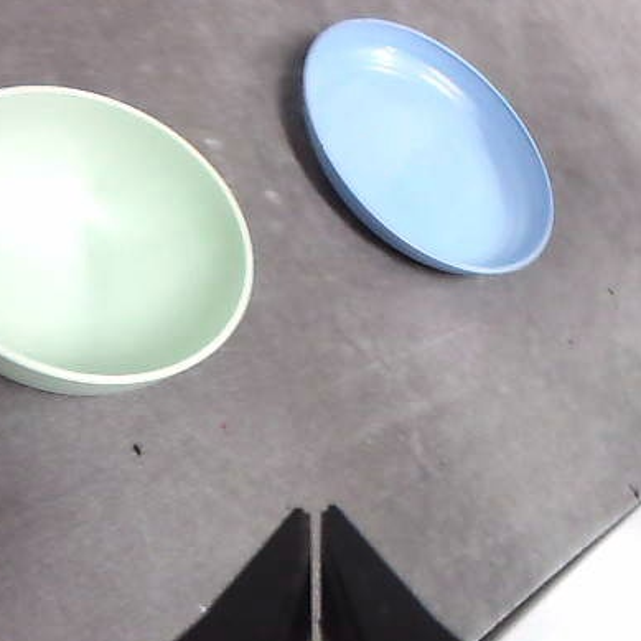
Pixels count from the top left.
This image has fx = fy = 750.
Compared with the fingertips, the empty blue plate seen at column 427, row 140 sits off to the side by three inches right.
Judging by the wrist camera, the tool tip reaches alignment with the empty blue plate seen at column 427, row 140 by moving up.
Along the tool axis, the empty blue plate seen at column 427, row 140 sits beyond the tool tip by seventeen inches.
